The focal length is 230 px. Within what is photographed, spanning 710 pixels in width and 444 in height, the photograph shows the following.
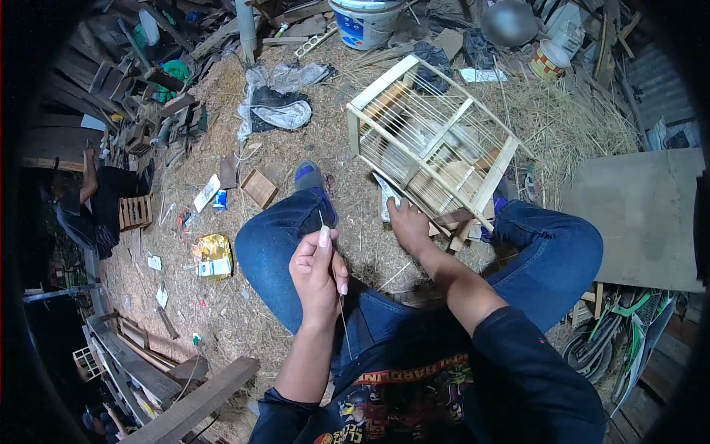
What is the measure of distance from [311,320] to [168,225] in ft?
4.45

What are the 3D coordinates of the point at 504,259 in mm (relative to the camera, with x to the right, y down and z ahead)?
(568, 125, 792)

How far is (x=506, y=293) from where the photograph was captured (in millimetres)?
378

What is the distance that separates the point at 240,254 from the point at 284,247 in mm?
91

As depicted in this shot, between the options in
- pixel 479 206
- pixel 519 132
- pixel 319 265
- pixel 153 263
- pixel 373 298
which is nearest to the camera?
pixel 319 265

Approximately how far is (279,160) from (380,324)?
772mm

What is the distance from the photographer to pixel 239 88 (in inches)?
33.06

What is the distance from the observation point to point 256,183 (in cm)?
90.5

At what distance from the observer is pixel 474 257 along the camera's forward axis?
2.646 ft

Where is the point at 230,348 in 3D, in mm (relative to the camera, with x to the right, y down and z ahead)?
(-706, 639, 935)

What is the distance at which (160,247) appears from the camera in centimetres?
104.0

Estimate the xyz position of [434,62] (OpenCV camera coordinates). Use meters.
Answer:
(0.296, -0.692, 0.735)

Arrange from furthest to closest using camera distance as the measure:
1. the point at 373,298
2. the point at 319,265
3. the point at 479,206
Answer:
1. the point at 373,298
2. the point at 479,206
3. the point at 319,265

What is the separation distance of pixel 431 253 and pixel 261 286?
35.0cm

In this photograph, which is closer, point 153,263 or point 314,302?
point 314,302

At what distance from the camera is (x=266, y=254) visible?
37.5 centimetres

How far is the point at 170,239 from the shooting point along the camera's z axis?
3.361 ft

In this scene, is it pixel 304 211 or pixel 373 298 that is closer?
pixel 373 298

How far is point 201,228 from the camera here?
970 mm

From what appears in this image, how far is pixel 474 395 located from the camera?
0.19 meters

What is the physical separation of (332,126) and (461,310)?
2.657ft

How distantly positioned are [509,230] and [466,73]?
69.7cm
